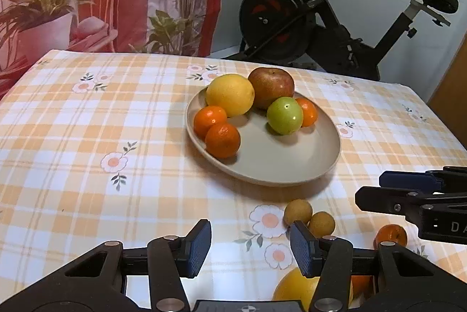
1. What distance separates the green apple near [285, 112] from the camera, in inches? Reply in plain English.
The range from the camera to the green apple near [285, 112] is 12.7 inches.
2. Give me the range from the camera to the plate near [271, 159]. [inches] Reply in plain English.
From the lens, the plate near [271, 159] is about 12.5 inches away.
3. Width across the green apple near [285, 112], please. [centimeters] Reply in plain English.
The green apple near [285, 112] is approximately 4.5 centimeters in width.
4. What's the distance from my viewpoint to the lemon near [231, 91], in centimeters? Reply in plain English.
The range from the camera to the lemon near [231, 91] is 31.7 centimeters.
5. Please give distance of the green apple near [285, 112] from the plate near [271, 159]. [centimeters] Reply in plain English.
Going straight from the green apple near [285, 112] to the plate near [271, 159] covers 6.0 centimeters.
